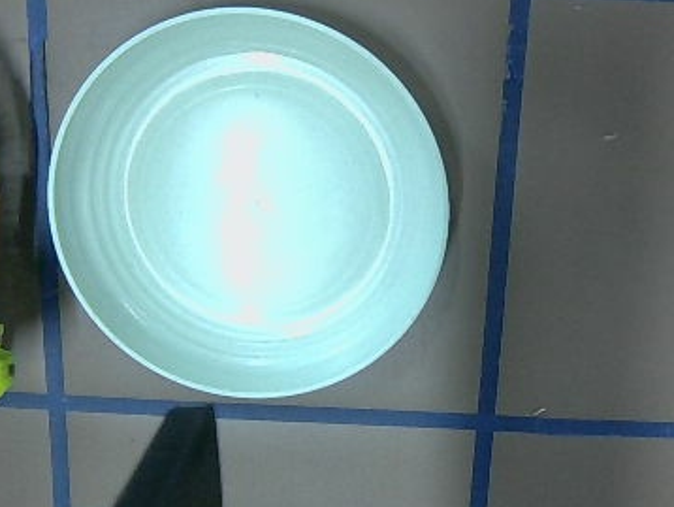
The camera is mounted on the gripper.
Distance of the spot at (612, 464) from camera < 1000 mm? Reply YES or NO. YES
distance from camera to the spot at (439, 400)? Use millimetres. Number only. 487
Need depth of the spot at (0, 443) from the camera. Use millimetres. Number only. 521
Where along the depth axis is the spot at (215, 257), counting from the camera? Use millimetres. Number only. 466
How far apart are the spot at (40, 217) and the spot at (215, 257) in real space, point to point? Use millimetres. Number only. 95
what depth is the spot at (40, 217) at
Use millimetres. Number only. 477
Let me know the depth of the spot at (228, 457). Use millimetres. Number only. 511
